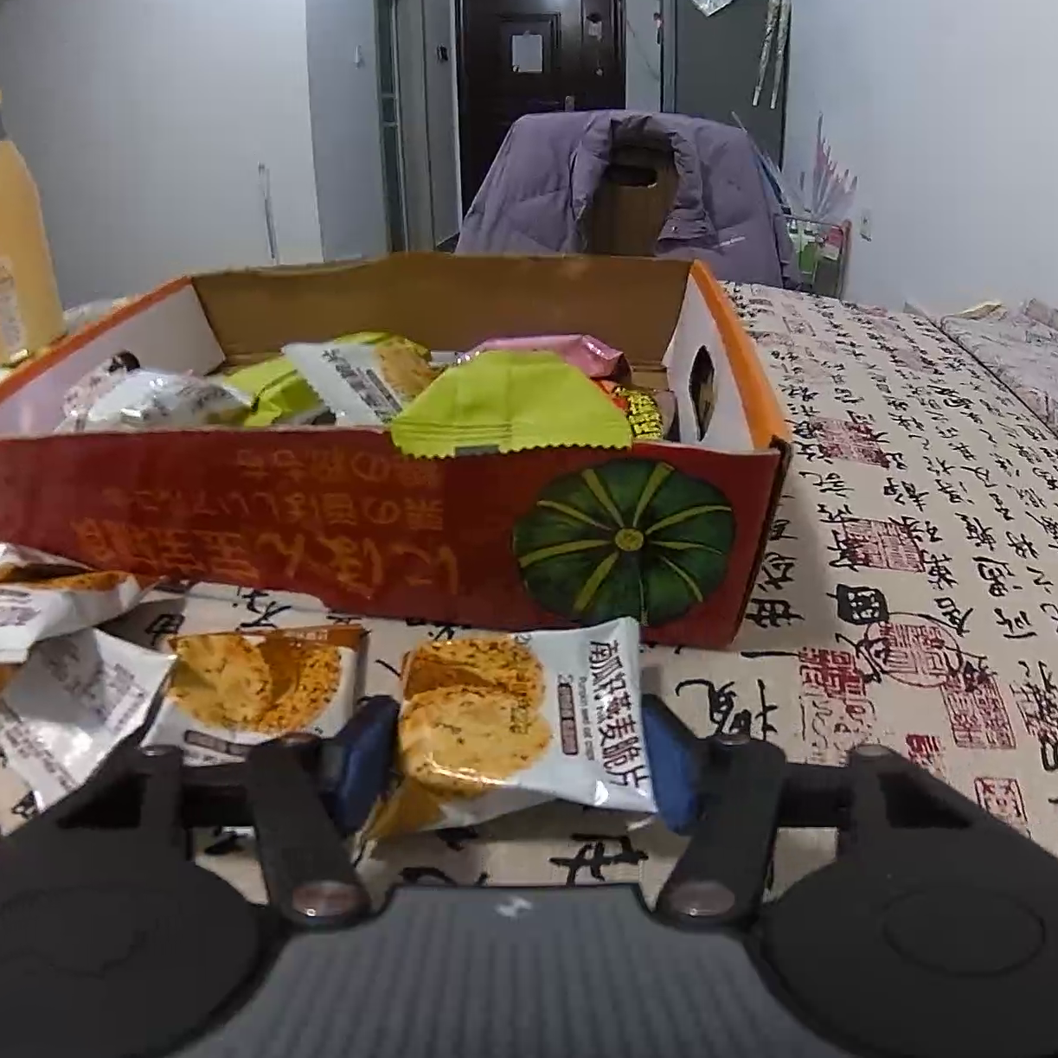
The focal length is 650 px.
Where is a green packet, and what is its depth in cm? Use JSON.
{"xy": [502, 400], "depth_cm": 15.8}
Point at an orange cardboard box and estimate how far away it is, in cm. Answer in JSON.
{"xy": [655, 532], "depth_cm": 16.5}
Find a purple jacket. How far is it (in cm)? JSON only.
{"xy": [535, 196], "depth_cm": 100.9}
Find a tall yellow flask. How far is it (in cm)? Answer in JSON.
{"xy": [16, 278], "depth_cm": 46.0}
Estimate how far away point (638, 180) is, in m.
0.998
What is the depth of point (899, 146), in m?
1.150
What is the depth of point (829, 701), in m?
0.174
